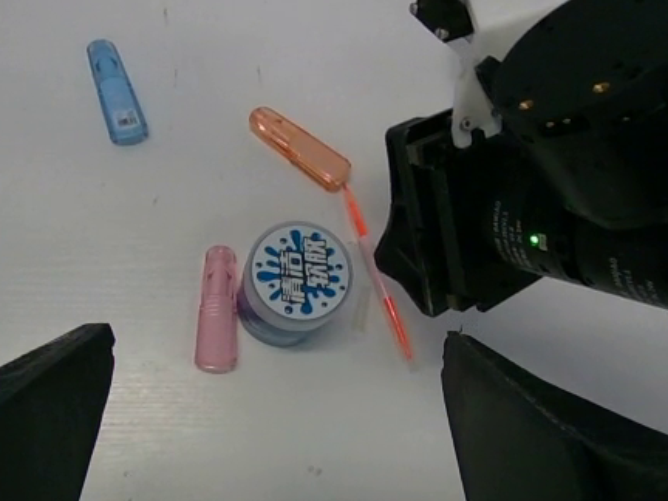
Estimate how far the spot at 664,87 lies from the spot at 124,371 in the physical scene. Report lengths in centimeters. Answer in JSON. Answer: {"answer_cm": 32.6}
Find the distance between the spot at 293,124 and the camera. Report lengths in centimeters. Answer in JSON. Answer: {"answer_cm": 45.3}
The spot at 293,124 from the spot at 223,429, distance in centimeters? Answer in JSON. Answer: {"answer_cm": 22.3}
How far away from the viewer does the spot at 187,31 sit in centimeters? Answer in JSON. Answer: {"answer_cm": 46.8}
